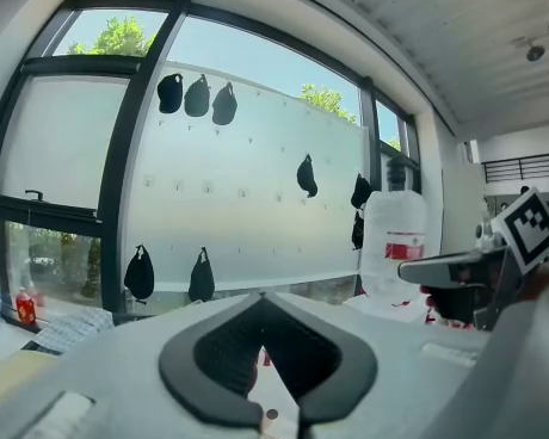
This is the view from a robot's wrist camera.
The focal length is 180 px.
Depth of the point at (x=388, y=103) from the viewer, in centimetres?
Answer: Maybe 157.9 centimetres.
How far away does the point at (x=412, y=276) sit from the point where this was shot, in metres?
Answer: It's roughly 0.184 metres from the lens.
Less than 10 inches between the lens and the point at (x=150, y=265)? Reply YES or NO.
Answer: NO
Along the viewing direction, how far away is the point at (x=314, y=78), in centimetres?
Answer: It's about 117.8 centimetres away.
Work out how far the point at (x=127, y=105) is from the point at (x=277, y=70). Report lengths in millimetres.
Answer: Approximately 998 millimetres.
